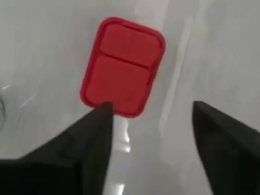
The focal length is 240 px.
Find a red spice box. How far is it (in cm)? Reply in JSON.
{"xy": [121, 68], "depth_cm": 17.0}
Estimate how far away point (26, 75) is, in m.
0.245
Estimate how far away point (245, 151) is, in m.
0.065
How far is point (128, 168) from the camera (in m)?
0.275
